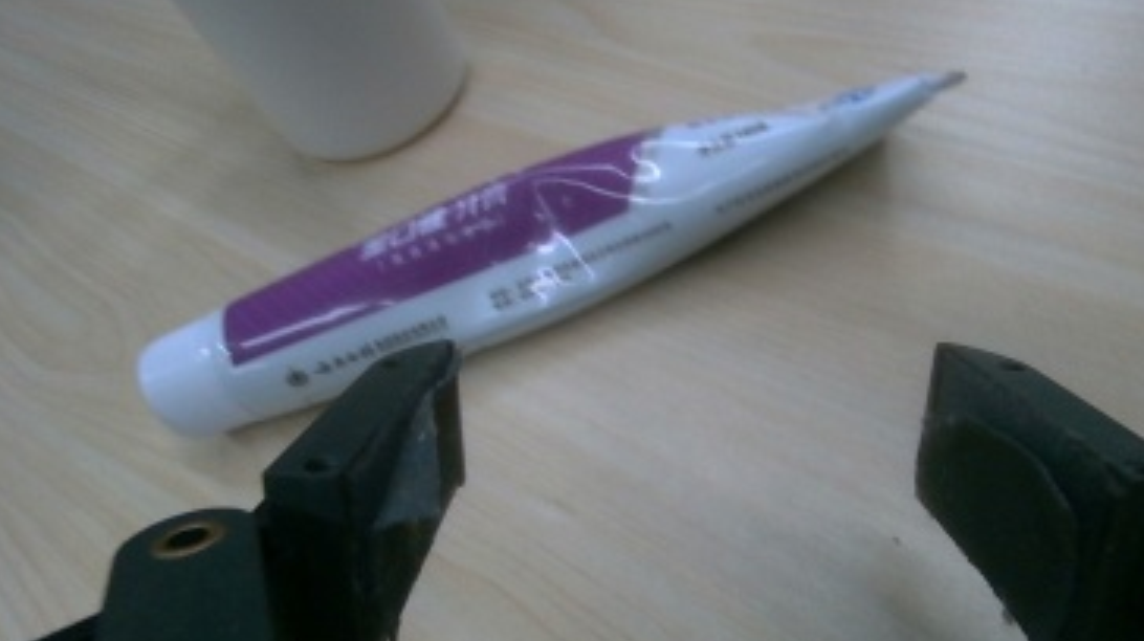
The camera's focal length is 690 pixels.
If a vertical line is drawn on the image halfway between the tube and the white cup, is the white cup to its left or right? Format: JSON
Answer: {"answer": "left"}
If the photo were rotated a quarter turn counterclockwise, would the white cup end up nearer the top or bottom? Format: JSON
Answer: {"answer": "bottom"}
